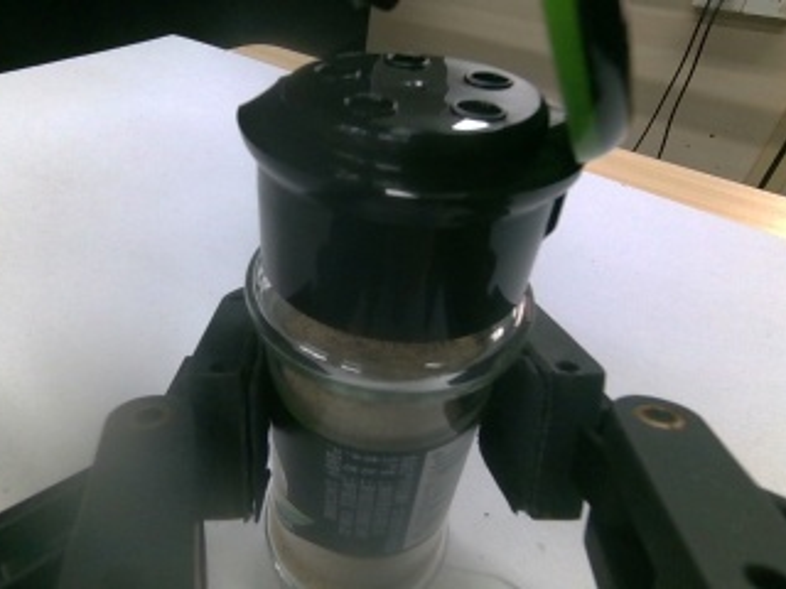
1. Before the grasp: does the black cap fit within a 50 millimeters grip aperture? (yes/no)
Yes.
